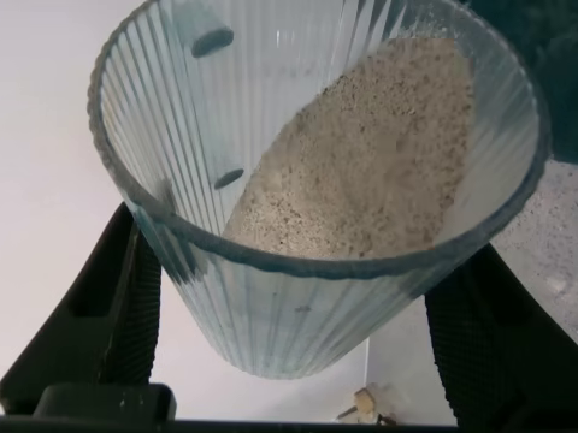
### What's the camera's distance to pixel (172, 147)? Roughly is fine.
About 11 cm.

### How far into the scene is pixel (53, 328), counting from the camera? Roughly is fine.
About 7 cm.

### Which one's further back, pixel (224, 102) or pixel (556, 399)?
Pixel (224, 102).

